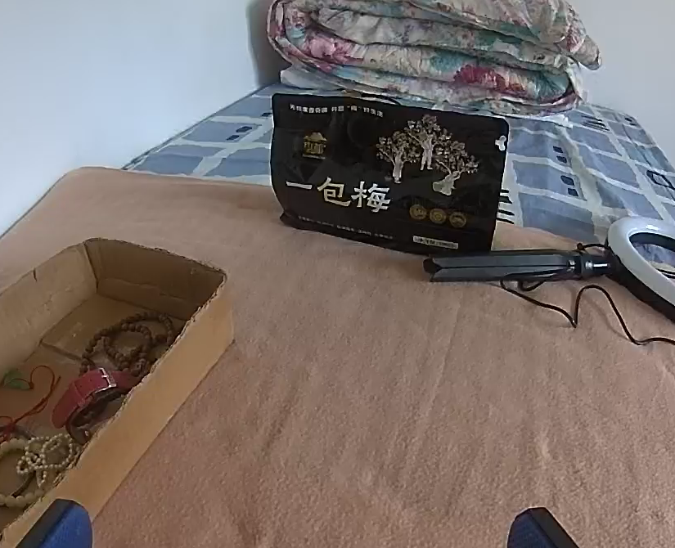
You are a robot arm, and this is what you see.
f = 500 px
(1) Depth estimate for the point at (8,516), please. Answer in centimeters. Use a full sentence.
Solution: In this image, the depth of the point at (8,516) is roughly 24.2 cm.
(2) Estimate how far from the lens the point at (354,509) is. Answer in centimeters. Use a full sentence.
Solution: Seen from the camera, the point at (354,509) lies at a depth of 27.6 cm.
(3) how far away is the point at (143,337) from the camera in this shot
Answer in centimeters. Use a full sentence.
Solution: The distance between the lens and the point at (143,337) is 38.5 cm.
(4) Which object lies further away from the lens, the point at (17,15) or the point at (499,367)? Use a full sentence.
Solution: Seen from the camera, of the point at (17,15) and the point at (499,367) the further one is the point at (17,15).
(5) For this image, is the point at (60,379) less than 20 cm away from the camera?
Solution: nope
